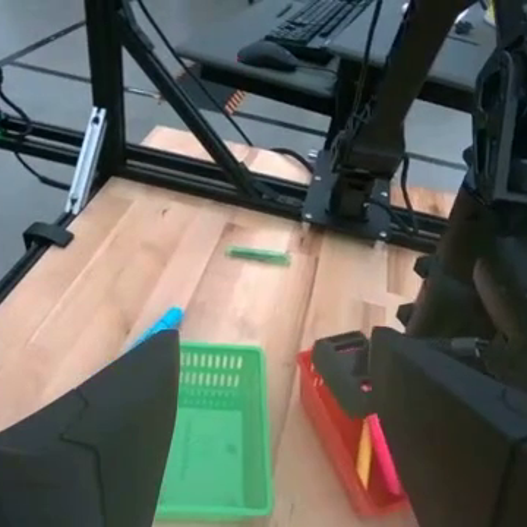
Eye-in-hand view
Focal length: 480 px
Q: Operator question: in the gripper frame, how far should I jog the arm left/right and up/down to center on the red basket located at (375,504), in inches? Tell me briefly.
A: It's 4.5 inches to the right and 11.0 inches down.
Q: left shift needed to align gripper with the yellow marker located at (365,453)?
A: No.
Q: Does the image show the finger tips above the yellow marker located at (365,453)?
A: Yes.
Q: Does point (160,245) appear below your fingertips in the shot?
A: No.
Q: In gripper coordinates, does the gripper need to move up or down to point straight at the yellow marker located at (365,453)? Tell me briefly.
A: Move down.
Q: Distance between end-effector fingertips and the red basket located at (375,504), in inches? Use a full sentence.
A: The distance separating the red basket located at (375,504) from the fingertips is 14.6 inches.
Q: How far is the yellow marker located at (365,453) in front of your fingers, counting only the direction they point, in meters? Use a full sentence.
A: The forward distance from the fingertips along the tool axis to the yellow marker located at (365,453) is 0.246 meters.
